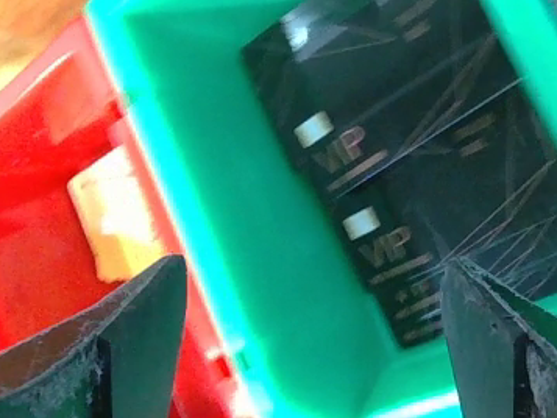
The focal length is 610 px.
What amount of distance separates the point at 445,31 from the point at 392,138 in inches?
1.56

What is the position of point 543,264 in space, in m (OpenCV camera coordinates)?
(0.090, 0.019, 0.201)

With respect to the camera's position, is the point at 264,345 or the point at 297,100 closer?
the point at 264,345

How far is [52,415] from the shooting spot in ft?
0.253

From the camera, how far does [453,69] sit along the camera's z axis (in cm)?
19.7

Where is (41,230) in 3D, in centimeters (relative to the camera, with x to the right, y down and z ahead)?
(-10.8, 0.9, 28.8)

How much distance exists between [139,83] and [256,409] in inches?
4.13

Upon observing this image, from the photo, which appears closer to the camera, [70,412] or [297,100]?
[70,412]

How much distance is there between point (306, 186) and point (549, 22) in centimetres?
12.2

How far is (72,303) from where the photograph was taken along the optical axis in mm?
285

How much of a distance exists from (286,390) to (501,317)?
3.78 inches

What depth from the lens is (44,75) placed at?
0.215 metres

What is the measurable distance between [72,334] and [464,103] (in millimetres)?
146

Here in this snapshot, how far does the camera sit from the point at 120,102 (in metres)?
0.196

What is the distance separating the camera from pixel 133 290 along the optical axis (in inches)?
4.80

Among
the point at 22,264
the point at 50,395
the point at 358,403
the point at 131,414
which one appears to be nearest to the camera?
the point at 50,395

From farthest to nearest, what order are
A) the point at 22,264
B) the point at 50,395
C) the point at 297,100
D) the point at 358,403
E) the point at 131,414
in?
1. the point at 22,264
2. the point at 297,100
3. the point at 358,403
4. the point at 131,414
5. the point at 50,395

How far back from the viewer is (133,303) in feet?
0.373

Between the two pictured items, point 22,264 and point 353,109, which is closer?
point 353,109

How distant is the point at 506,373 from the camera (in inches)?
3.85

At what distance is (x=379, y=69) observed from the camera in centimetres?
21.0

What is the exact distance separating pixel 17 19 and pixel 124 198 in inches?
3.56

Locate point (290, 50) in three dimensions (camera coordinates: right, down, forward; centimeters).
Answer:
(0.5, -5.9, 22.7)
